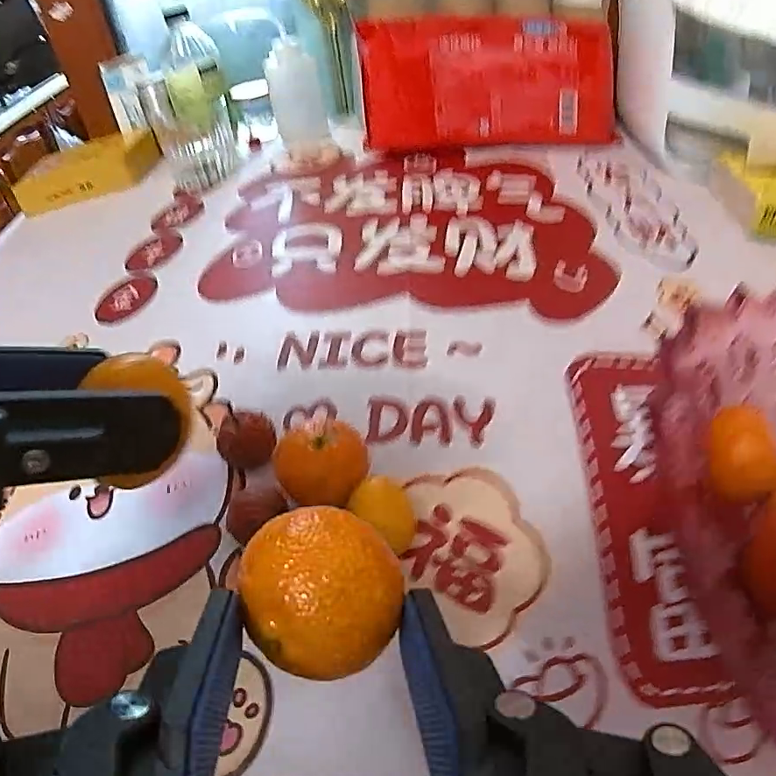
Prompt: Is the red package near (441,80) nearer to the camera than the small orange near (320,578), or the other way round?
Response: The small orange.

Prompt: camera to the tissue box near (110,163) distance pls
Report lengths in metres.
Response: 0.536 m.

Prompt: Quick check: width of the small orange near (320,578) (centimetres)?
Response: 3.5 cm.

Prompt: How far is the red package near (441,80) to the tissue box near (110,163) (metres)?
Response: 0.390 m.

